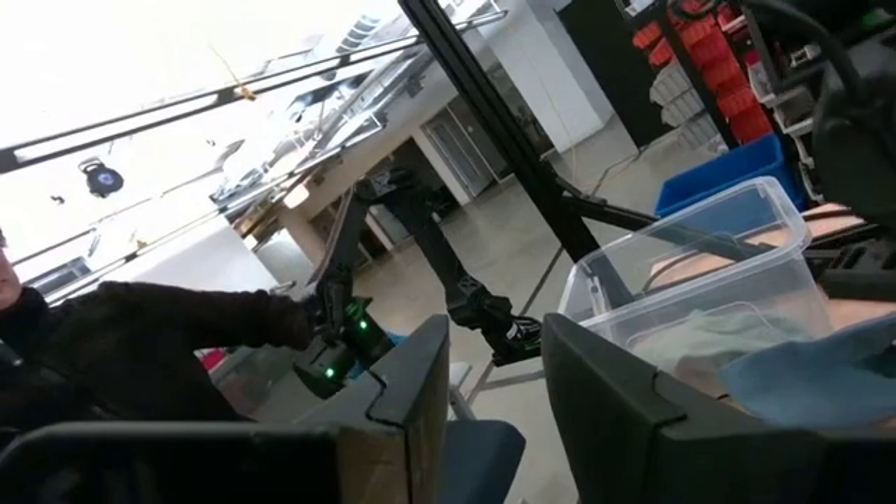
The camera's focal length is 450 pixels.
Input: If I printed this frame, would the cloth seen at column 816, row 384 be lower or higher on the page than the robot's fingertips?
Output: lower
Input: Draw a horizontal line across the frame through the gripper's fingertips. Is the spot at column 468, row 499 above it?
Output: nope
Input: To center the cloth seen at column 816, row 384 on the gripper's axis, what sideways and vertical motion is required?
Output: right: 11.8 inches, down: 7.1 inches
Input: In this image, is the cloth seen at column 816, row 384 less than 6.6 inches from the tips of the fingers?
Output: nope
